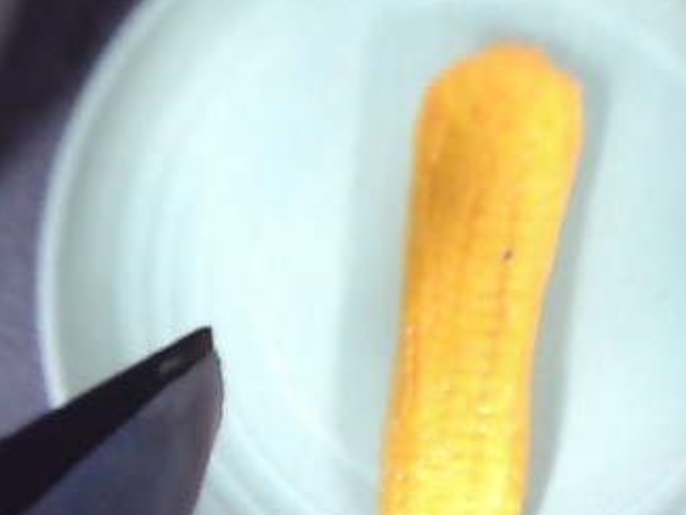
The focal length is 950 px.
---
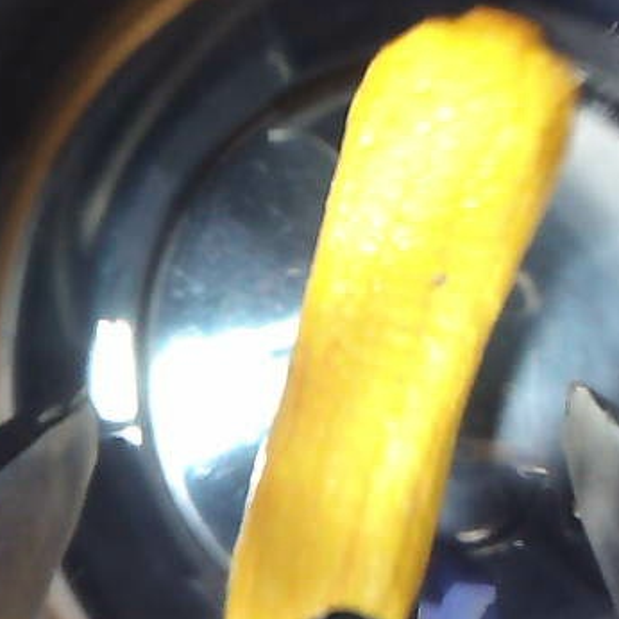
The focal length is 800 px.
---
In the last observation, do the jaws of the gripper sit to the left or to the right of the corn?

Left.

